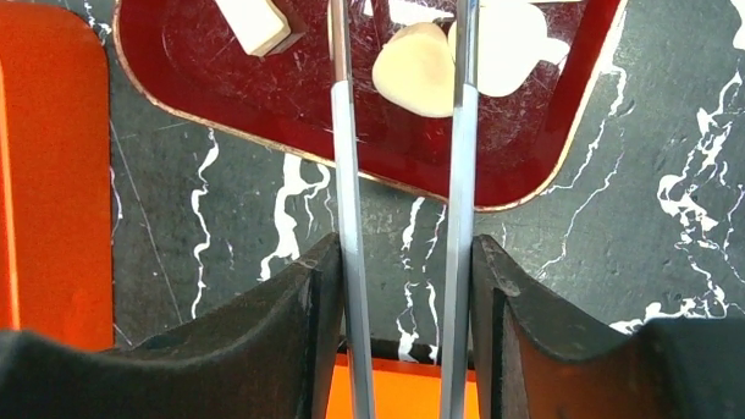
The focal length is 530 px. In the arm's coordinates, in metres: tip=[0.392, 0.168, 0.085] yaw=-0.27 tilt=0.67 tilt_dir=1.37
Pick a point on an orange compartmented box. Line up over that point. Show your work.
Orange compartmented box: pixel (12, 246)
Where the gripper would land: (417, 203)
Gap right in the picture ≈ -0.130 m
Gap up in the picture ≈ -0.007 m
Picture right, in the arm's axes = (cos(yaw), sin(yaw)) = (cos(-0.27), sin(-0.27)) = (0.964, -0.267)
Picture up, in the arm's axes = (-sin(yaw), cos(yaw)) = (0.267, 0.964)
Move = gap right · picture right + gap up · picture up = -0.130 · (0.964, -0.267) + (-0.007) · (0.267, 0.964) = (-0.127, 0.028) m
New position = tip + move = (0.392, 0.168) + (-0.127, 0.028) = (0.265, 0.196) m
Length of the move = √((-0.127)² + 0.028²) = 0.130 m
Lined up before moving (within 0.02 m)? 0.130 ≥ 0.02, so no
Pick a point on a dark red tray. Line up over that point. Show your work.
Dark red tray: pixel (258, 98)
Where the gripper would land: (417, 203)
Gap right in the picture ≈ -0.064 m
Gap up in the picture ≈ 0.038 m
Picture right, in the arm's axes = (cos(yaw), sin(yaw)) = (cos(-0.27), sin(-0.27)) = (0.964, -0.267)
Picture up, in the arm's axes = (-sin(yaw), cos(yaw)) = (0.267, 0.964)
Move = gap right · picture right + gap up · picture up = -0.064 · (0.964, -0.267) + 0.038 · (0.267, 0.964) = (-0.052, 0.054) m
New position = tip + move = (0.392, 0.168) + (-0.052, 0.054) = (0.340, 0.222) m
Length of the move = √((-0.052)² + 0.054²) = 0.075 m
Lined up before moving (within 0.02 m)? 0.075 ≥ 0.02, so no
